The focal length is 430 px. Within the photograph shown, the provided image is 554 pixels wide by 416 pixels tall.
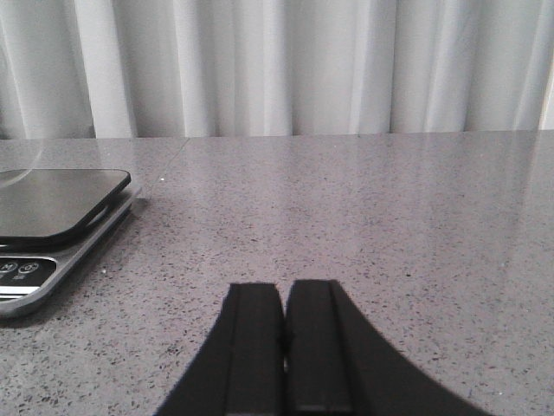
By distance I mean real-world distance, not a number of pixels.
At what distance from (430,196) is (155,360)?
1.062 feet

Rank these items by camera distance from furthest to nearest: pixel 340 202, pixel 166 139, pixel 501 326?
pixel 166 139, pixel 340 202, pixel 501 326

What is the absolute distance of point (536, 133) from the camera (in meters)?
0.68

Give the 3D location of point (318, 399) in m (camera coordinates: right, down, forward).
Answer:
(0.007, 0.034, 0.071)

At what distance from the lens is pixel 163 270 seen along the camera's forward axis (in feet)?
1.06

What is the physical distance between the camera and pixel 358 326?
8.5 cm

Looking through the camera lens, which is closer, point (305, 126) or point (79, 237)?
point (79, 237)

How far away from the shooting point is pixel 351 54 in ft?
2.21

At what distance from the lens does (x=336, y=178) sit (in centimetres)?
50.3

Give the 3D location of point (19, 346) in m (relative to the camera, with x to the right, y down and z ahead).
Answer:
(-0.149, 0.087, 0.251)

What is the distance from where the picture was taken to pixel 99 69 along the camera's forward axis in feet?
2.18

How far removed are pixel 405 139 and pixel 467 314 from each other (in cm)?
43.4

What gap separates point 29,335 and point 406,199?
0.35 metres

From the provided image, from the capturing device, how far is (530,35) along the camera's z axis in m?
0.65

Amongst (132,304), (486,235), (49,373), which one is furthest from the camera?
(486,235)

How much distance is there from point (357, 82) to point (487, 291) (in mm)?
454

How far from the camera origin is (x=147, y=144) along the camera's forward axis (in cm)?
66.1

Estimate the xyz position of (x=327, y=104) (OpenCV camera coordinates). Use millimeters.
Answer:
(88, -155, 708)

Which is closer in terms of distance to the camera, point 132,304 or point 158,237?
point 132,304

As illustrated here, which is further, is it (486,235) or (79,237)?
(486,235)

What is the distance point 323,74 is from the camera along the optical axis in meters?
0.69

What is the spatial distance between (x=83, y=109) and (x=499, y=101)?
689mm

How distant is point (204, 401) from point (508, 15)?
745 millimetres
